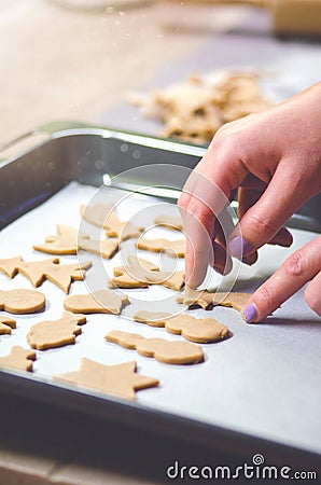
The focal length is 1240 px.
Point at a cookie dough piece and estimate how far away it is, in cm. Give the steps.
Position in the image: (109, 378)
Edges: (55, 376), (157, 384)
Size in pixels = √((157 − 55)² + (384 − 376)²) = 102 px
Physical size ≈ 6.5 cm
Depth = focal length × physical size / size in pixels = 1240 × 6.5 / 102 = 79.0 cm
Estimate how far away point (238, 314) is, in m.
0.873
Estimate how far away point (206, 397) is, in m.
0.779
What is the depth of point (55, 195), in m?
1.050
